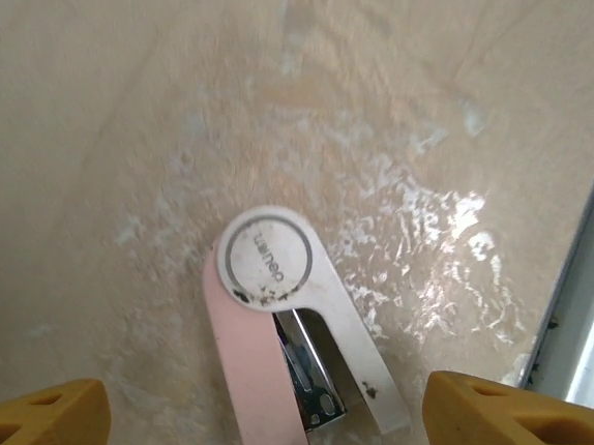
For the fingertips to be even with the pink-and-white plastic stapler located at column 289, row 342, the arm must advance 0.6 in.
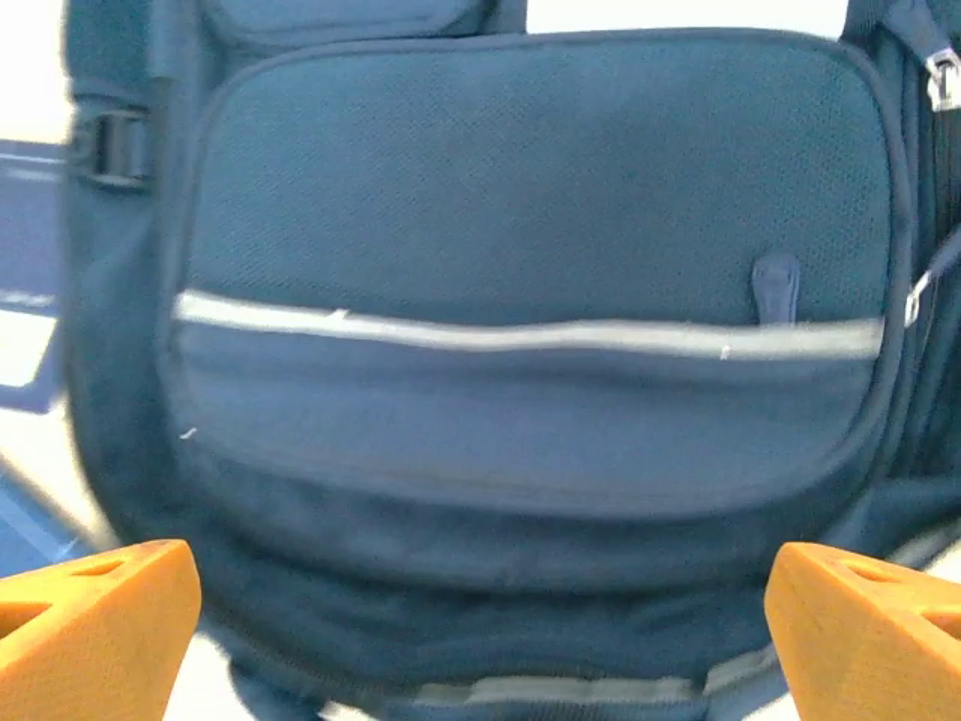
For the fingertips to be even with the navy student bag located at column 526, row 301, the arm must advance 4.4 in.
